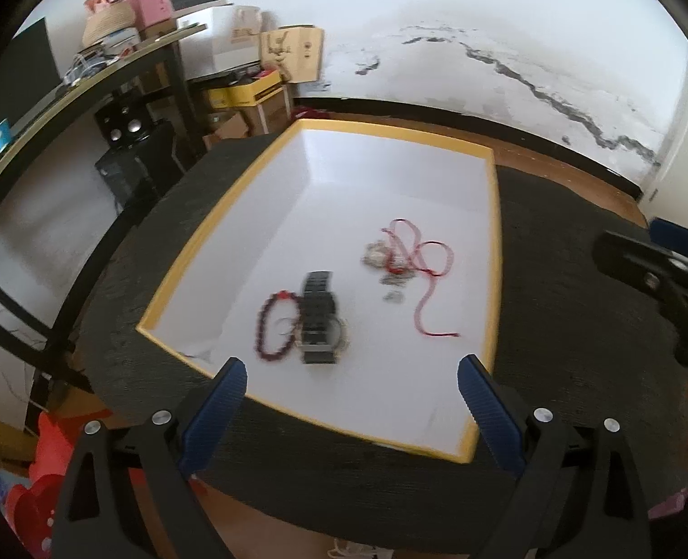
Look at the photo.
The point at column 260, row 55 has a depth from the camera of 111.4 centimetres.
From the camera's viewpoint, the closer of the point at column 280, row 437 and the point at column 453, row 144 is the point at column 280, row 437.
Looking through the camera, the point at column 433, row 187 is about 33.7 centimetres away.
The z-distance from the camera to the point at column 244, row 283 is 30.7 centimetres.
The picture puts the point at column 259, row 345 at a depth of 26.6 centimetres.
From the viewpoint of this photo, the point at column 391, row 120 is 141.2 centimetres away.
